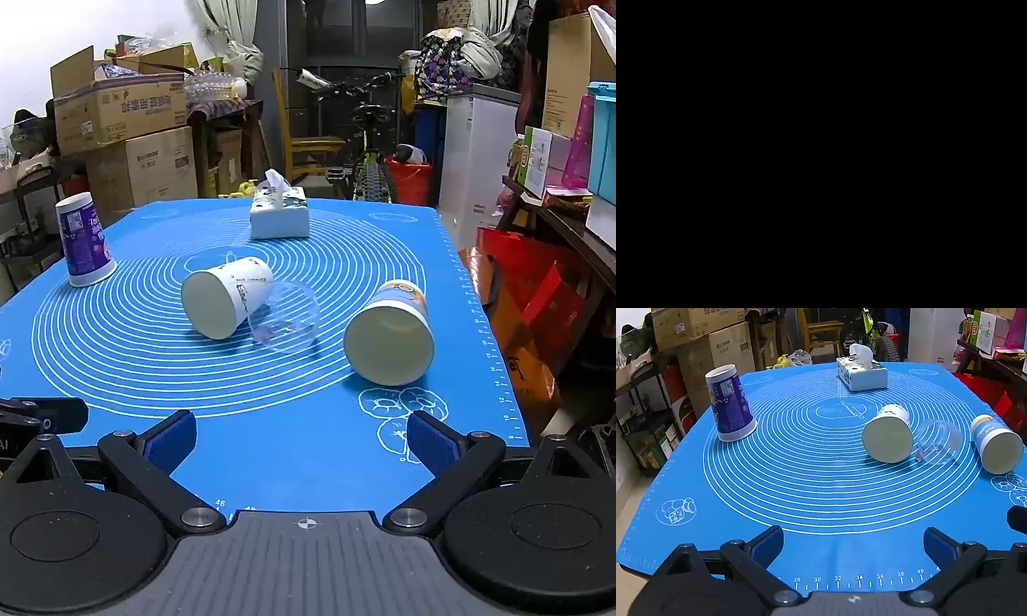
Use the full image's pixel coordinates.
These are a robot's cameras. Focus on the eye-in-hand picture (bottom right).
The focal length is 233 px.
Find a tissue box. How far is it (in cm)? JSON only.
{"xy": [863, 372], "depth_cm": 47.5}
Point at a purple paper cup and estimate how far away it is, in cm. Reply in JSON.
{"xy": [731, 404], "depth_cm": 33.4}
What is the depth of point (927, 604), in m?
0.055
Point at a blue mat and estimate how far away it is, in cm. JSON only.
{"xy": [823, 507], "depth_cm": 26.5}
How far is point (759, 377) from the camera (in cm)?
62.5
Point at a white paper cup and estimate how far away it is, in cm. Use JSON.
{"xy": [888, 434], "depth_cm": 29.3}
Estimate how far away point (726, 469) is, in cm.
31.6
